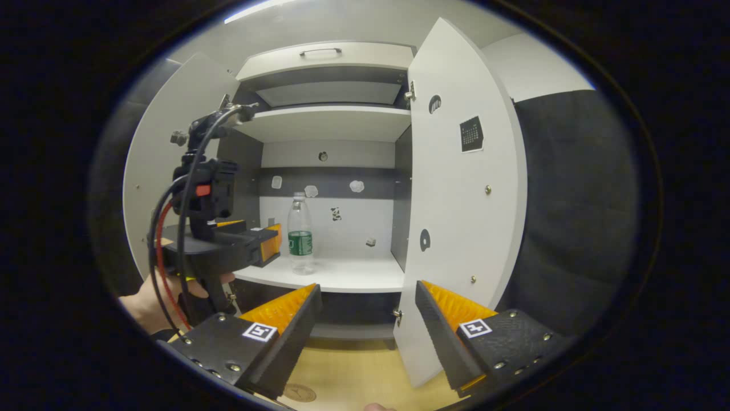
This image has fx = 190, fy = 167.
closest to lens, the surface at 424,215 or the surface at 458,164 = the surface at 458,164
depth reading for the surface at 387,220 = 650 millimeters
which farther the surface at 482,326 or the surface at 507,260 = the surface at 507,260
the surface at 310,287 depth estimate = 134 millimeters
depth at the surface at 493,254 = 133 millimeters
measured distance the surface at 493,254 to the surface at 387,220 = 518 millimeters
